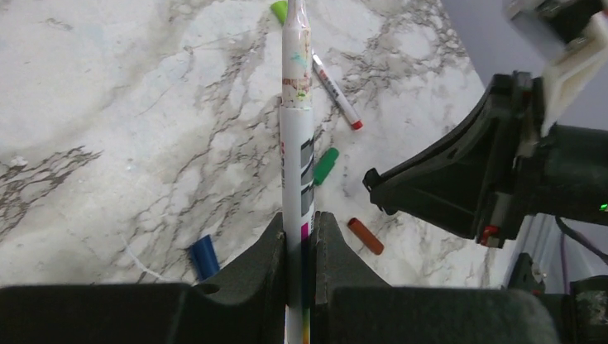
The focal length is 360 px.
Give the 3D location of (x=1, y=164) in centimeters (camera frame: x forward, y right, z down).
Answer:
(19.1, -15.6, -0.4)

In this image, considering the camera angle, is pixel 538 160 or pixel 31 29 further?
pixel 31 29

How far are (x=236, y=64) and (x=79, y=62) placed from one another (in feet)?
0.360

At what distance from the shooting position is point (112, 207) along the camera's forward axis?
0.708 ft

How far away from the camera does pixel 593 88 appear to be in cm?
53.1

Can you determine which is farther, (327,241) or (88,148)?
(88,148)

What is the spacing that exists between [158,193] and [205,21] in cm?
14.5

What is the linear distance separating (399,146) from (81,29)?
30.6cm

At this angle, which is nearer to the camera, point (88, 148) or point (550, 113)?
point (550, 113)

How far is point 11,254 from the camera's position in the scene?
18.4cm

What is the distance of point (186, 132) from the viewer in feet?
0.837

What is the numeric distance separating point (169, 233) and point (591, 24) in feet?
0.836

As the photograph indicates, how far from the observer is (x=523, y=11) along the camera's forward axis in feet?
0.551

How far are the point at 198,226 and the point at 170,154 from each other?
52 millimetres

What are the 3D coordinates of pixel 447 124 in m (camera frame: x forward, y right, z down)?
(0.481, 0.197, -0.065)

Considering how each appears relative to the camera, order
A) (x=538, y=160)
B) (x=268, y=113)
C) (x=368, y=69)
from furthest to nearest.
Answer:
(x=368, y=69), (x=268, y=113), (x=538, y=160)

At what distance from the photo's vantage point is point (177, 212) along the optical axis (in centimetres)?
23.7

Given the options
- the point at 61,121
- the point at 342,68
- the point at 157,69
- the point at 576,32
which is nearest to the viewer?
the point at 576,32

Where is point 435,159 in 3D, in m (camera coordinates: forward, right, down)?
(0.239, 0.089, -0.009)

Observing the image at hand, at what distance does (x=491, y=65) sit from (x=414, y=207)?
1.520 ft

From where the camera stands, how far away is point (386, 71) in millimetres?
423

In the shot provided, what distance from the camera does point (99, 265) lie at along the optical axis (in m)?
0.205

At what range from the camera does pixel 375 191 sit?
0.276m
